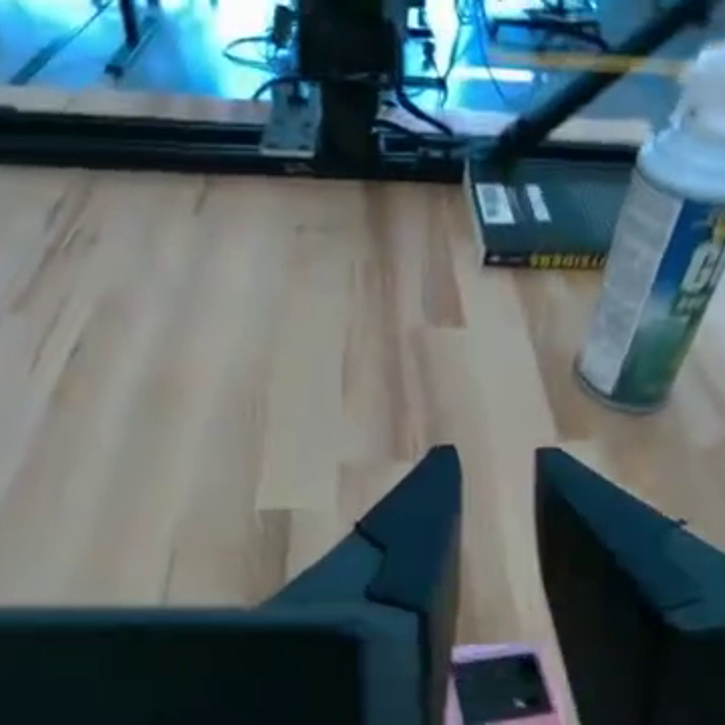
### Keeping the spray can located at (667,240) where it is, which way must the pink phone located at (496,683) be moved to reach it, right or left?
Right

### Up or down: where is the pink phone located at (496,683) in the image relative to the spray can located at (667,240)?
Down

